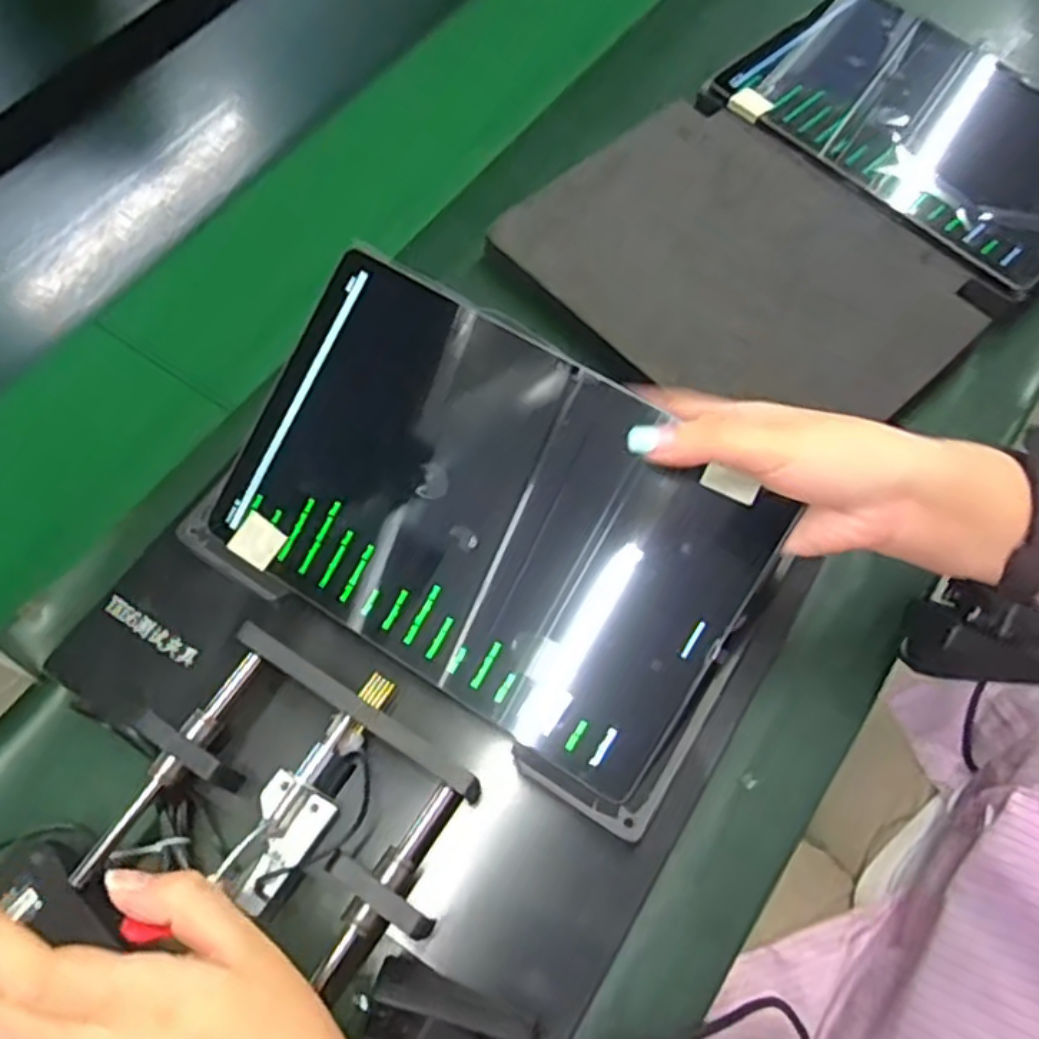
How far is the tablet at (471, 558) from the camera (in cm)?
39.9
